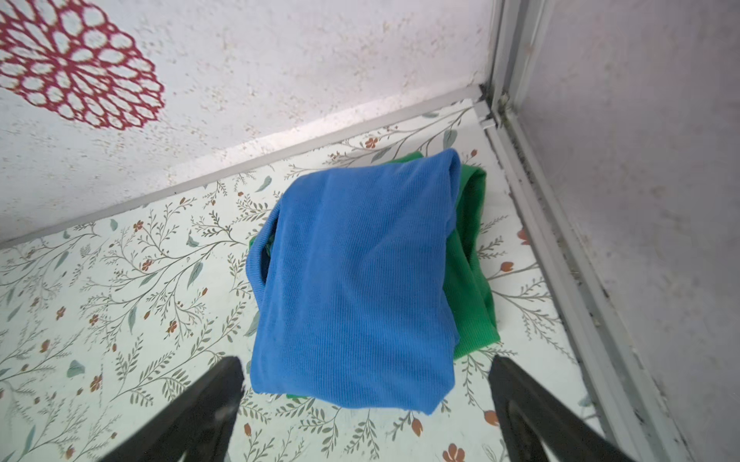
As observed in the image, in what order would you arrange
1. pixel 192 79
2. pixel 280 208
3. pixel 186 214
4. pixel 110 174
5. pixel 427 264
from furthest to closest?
pixel 110 174 > pixel 186 214 > pixel 192 79 > pixel 280 208 > pixel 427 264

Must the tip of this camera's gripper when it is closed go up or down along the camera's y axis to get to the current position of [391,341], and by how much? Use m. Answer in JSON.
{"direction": "down", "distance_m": 0.021}

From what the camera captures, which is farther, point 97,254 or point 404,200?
point 97,254

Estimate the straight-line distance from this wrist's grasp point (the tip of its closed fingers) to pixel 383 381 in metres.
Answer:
0.091

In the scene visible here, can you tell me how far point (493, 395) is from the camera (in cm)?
9.5

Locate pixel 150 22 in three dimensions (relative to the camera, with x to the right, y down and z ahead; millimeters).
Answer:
(-213, -186, 252)

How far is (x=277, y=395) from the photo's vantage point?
24.4 cm

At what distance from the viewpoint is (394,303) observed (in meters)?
0.171

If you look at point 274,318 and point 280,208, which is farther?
point 280,208

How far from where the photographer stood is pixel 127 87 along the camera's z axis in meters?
0.302

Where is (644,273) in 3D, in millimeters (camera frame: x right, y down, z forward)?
(213, 35, 198)

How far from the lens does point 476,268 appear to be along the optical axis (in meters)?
0.216

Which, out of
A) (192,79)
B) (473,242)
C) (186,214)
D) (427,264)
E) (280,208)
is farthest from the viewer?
(186,214)

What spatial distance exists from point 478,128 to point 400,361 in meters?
0.253

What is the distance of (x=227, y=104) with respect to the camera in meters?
0.335

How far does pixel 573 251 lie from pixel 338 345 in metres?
0.247

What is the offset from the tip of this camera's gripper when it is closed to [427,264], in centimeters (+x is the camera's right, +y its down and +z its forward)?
(4.1, -2.6, 8.0)

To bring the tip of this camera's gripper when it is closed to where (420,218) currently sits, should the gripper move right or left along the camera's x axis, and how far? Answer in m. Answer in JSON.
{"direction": "right", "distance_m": 0.039}

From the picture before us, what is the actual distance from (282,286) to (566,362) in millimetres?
227

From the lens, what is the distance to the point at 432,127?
32.1 centimetres

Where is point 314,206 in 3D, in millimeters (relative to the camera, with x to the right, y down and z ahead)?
(-50, -16, 239)

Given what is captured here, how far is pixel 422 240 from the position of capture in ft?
0.592

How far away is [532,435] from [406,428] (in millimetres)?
162

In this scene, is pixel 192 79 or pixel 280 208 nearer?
pixel 280 208

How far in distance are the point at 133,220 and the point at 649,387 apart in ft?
2.073

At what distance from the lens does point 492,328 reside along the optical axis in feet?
0.648

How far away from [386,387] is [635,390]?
20.8 centimetres
